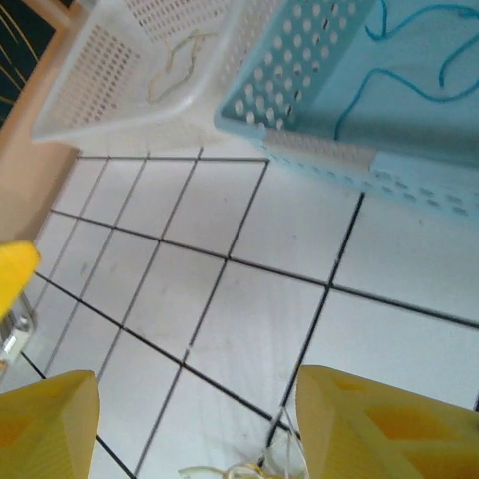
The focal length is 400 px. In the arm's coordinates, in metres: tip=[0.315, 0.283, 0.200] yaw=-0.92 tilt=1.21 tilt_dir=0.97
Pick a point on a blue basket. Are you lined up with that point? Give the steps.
Blue basket: pixel (304, 45)
Going straight down, the gripper lands at: (418, 461)
Offset right in the image ≈ 0.028 m (measured in the arm's xy plane; from this camera angle, the point appears left of the landing spot)
Offset up in the image ≈ 0.297 m
Image right, in the arm's axes = (cos(yaw), sin(yaw)) = (cos(-0.92), sin(-0.92)) = (0.606, -0.796)
Image up, in the arm's axes = (-sin(yaw), cos(yaw)) = (0.796, 0.606)
Move = offset right × image right + offset up × image up = 0.028 × (0.606, -0.796) + 0.297 × (0.796, 0.606) = (0.253, 0.158) m
Target = tip + move = (0.315, 0.283) + (0.253, 0.158) = (0.568, 0.441) m
Distance to move = √(0.253² + 0.158²) = 0.298 m
Lined up (within 0.02 m)? 0.298 ≥ 0.02, so no
